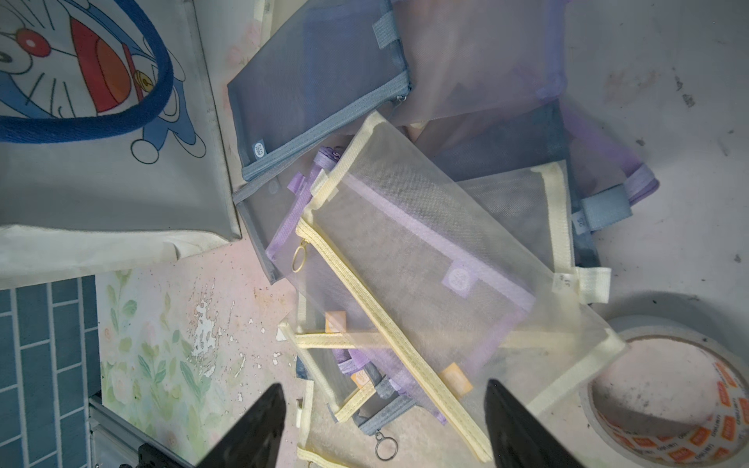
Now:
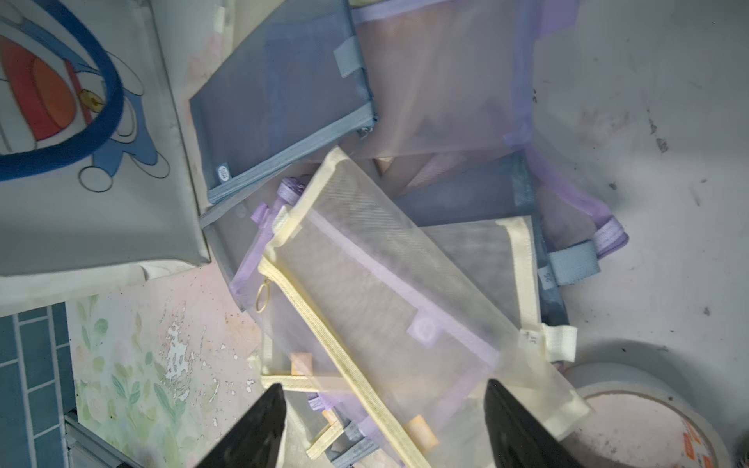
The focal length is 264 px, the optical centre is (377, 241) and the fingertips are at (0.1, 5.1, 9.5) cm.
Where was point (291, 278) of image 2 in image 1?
[327, 239]
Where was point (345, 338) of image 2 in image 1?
[380, 293]
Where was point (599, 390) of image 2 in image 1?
[632, 336]
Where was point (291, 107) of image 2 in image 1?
[328, 81]
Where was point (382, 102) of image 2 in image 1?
[416, 72]
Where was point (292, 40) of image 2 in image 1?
[330, 21]
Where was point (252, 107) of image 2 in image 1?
[289, 85]
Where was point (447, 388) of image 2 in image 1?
[481, 335]
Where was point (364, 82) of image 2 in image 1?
[400, 52]
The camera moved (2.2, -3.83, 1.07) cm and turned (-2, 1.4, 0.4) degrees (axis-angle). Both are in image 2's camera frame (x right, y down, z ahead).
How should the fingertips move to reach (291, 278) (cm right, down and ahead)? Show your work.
Match in image 1: (327, 239)
Lens distortion: small
Without the rotation = (327, 239) rotated by (2, -1.4, -0.4) degrees = (320, 230)
Disparity in y = 230 - 278 = -48 px
Pixels from centre = 230 - 241 = -11 px
Depth = (focal length * move down - pixels from centre * move ahead) / disparity = (264 * (-3.83) - (-11) * 1.07) / (-48) = (-1011.12 - (-11.77)) / (-48) = -999.35 / (-48) = 20.8 cm
Right of the camera = (x - centre x) * depth / focal length = (291 - 377) * 20.8 / 264 = -6.8 cm
Down from the camera = (y - centre y) * depth / focal length = (278 - 241) * 20.8 / 264 = 2.9 cm
Offset = (right, down, depth) - fingertips = (-6.8, 2.9, 20.8) - (0.1, 5.1, 9.5) = (-6.9, -2.2, 11.3) cm
If I closed now, would that point be between the fingertips? no
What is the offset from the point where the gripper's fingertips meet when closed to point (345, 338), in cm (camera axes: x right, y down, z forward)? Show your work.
Match in image 1: (380, 293)
Lens distortion: small
Without the rotation = (380, 293) rotated by (2, -1.4, -0.4) degrees = (374, 283)
Disparity in y = 283 - 338 = -55 px
Pixels from centre = 283 - 241 = 42 px
Depth = (focal length * move down - pixels from centre * move ahead) / disparity = (264 * (-3.83) - 42 * 1.07) / (-55) = (-1011.12 - 44.94) / (-55) = -1056.06 / (-55) = 19.2 cm
Right of the camera ~ -2.3 cm
Down from the camera ~ 6.6 cm
Offset = (right, down, depth) - fingertips = (-2.3, 6.6, 19.2) - (0.1, 5.1, 9.5) = (-2.4, 1.5, 9.7) cm
If I closed now, would that point be between the fingertips? no
